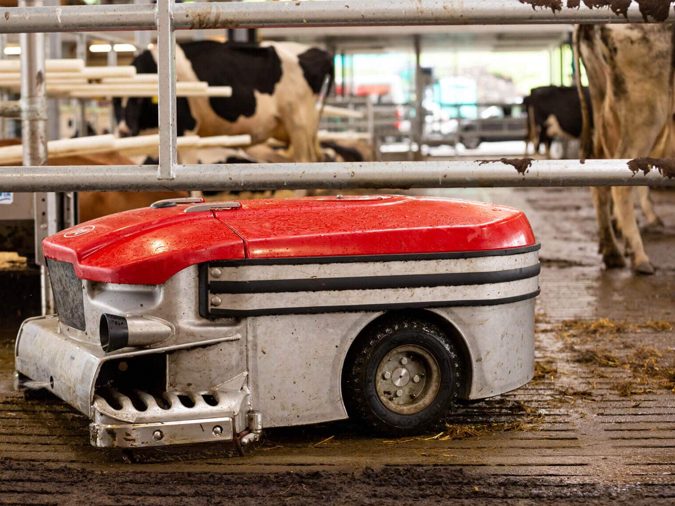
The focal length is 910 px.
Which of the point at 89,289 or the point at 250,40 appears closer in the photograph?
the point at 89,289

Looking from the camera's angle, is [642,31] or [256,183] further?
[642,31]

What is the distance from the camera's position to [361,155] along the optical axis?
13907 mm

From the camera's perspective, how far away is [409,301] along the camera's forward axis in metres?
2.60

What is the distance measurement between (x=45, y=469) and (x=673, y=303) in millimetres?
3727

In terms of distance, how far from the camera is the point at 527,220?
9.60 feet

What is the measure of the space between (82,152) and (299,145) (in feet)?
17.6

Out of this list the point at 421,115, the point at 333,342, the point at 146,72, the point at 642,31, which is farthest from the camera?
the point at 421,115

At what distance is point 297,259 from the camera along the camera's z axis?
249cm

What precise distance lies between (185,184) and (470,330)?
3.20 ft

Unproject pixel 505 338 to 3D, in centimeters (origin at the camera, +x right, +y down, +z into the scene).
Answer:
(51, 26, 278)

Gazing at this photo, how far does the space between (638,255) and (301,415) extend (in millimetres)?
4369

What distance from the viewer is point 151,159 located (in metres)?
8.68

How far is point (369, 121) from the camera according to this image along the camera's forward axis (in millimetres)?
17840

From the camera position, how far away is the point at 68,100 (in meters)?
18.3

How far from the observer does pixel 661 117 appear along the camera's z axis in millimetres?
6317

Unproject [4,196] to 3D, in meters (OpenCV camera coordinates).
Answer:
(-1.47, -0.25, 3.97)

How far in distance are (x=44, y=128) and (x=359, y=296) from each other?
2230 mm

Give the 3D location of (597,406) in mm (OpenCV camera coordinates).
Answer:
(837, 493, 2959)

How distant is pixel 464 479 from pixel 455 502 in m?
0.17

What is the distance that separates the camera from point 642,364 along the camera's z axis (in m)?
3.56

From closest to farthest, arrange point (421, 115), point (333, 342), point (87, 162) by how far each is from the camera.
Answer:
1. point (333, 342)
2. point (87, 162)
3. point (421, 115)

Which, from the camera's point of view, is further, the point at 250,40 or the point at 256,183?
the point at 250,40
